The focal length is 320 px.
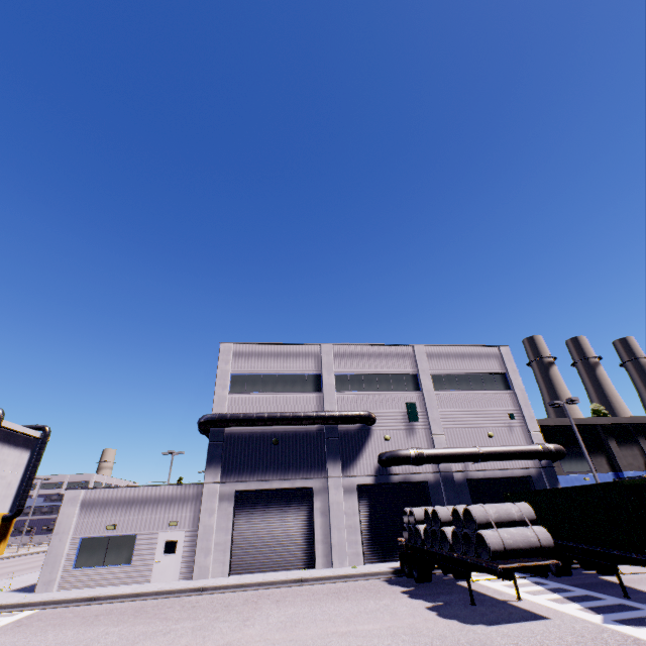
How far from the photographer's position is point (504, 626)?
381 inches

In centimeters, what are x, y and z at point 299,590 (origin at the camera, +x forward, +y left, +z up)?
(1552, 114, -1288)

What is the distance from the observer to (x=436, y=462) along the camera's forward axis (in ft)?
72.3

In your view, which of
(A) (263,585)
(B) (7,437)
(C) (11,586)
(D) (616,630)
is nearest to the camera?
(D) (616,630)

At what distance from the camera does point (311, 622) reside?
36.2 ft

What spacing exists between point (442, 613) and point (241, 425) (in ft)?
48.7

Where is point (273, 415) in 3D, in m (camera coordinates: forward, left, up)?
(22.39, 3.46, -6.40)

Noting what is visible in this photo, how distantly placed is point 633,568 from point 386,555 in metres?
12.4

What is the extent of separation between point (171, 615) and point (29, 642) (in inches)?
172

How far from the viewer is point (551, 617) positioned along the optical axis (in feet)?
33.4

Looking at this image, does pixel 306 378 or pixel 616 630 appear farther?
pixel 306 378

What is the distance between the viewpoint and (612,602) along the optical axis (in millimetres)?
11273

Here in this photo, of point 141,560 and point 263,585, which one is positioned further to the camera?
point 141,560

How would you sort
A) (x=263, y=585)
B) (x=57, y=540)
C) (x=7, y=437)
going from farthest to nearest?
(x=7, y=437) → (x=57, y=540) → (x=263, y=585)

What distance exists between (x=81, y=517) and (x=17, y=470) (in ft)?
137

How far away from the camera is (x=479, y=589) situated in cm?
1381

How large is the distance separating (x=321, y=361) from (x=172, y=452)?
78.3ft

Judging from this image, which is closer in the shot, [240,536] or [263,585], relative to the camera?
[263,585]

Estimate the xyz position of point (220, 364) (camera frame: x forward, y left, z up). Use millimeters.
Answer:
(24703, 7836, -3204)

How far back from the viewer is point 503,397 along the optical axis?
26547 mm

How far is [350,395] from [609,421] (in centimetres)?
3342

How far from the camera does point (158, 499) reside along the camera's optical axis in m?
20.1

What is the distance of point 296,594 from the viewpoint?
15.0 metres
